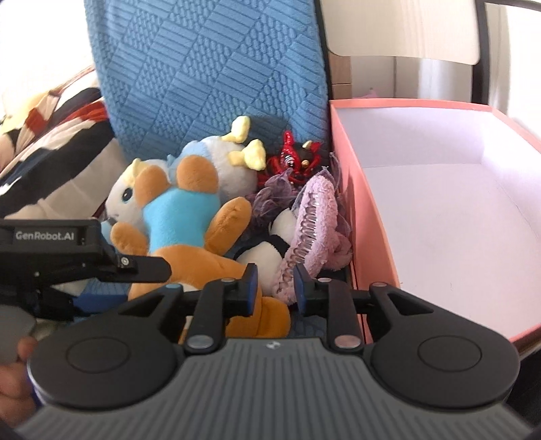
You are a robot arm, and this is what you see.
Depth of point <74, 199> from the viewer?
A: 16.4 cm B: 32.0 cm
B
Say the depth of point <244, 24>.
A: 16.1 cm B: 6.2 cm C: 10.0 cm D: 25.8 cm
D
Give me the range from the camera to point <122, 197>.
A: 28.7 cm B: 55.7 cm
A
